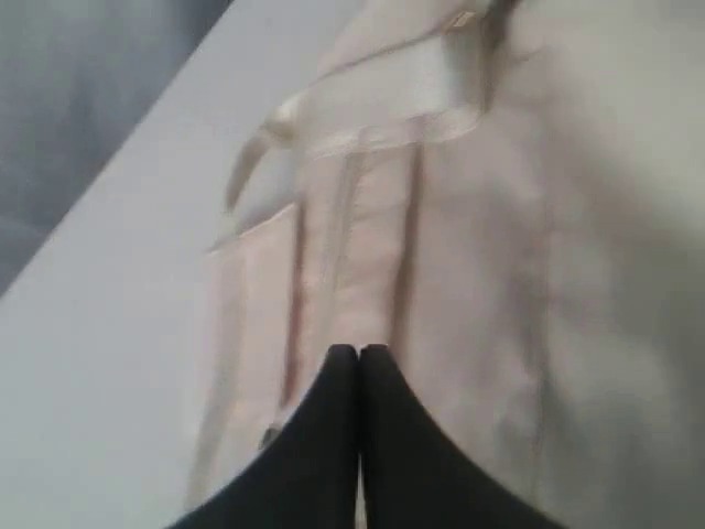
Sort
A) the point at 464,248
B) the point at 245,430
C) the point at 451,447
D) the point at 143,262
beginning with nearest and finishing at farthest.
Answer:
the point at 451,447
the point at 464,248
the point at 245,430
the point at 143,262

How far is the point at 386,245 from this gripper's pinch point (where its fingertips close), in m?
0.174

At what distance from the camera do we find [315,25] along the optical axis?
42.4 cm

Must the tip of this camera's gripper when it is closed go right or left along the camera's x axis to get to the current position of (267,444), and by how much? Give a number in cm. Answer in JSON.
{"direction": "left", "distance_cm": 5.1}

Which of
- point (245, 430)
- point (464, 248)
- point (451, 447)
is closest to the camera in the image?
point (451, 447)

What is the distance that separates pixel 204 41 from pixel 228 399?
0.294 meters

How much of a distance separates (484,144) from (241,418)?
0.217 meters

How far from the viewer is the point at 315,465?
73 mm

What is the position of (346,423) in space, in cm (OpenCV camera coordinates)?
(-0.1, 2.9, 8.5)

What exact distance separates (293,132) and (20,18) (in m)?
0.203

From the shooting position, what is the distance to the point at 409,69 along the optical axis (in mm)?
297

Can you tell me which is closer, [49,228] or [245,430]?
[245,430]

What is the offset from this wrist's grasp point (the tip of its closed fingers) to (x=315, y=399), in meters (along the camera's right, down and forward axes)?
(-0.008, -0.005, -0.028)

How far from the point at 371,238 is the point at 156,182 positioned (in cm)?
20.8

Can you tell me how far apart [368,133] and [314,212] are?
0.059 meters

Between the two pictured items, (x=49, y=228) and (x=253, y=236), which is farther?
(x=49, y=228)

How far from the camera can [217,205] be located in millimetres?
400

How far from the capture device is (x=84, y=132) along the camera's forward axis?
17.78 inches

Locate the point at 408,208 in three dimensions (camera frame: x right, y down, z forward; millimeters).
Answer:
(31, -17, 294)

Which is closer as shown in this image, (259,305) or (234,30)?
(259,305)

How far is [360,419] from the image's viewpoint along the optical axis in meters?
0.095

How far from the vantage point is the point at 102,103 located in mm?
447

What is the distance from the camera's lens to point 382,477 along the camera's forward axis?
71mm

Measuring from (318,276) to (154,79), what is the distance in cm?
26.8

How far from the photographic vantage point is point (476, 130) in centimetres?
28.9

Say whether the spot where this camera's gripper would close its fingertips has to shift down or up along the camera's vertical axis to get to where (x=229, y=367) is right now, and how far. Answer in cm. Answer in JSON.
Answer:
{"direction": "down", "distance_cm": 5.1}

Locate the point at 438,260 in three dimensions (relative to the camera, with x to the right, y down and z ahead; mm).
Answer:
(46, 11, 279)
